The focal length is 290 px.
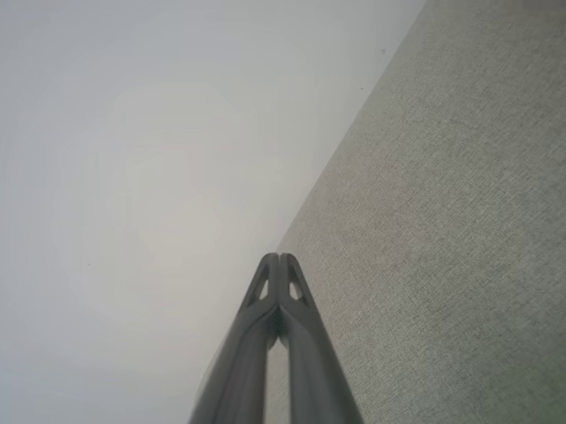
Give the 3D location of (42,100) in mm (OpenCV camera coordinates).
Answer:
(-377, -175, 436)

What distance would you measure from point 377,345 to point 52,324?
77.6 centimetres

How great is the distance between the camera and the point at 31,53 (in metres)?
0.401

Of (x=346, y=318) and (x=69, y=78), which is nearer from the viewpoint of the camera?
(x=346, y=318)

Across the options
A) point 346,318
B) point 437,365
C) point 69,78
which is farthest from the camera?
point 69,78

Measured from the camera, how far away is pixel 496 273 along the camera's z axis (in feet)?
0.478

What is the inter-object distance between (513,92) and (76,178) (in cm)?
60.2

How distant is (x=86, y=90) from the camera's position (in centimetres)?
44.3

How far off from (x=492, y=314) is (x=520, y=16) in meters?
0.187

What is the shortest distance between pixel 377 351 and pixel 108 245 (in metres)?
0.548

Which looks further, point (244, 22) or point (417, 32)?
point (244, 22)

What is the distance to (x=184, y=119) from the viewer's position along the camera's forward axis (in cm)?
49.2

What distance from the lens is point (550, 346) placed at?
11.7 centimetres

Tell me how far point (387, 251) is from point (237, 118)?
38.1 cm

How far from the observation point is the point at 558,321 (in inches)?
4.62

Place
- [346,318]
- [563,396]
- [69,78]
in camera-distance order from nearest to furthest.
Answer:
[563,396] → [346,318] → [69,78]

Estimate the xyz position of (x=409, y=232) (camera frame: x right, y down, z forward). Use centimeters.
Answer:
(8.7, 1.4, 20.4)

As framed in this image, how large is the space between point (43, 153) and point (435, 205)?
588 mm

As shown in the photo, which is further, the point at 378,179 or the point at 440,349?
the point at 378,179

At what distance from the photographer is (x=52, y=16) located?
38.5 centimetres

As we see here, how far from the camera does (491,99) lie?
7.17 inches

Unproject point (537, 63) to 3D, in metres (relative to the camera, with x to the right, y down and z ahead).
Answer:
(0.143, -0.084, 0.161)

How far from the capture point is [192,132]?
0.499 m
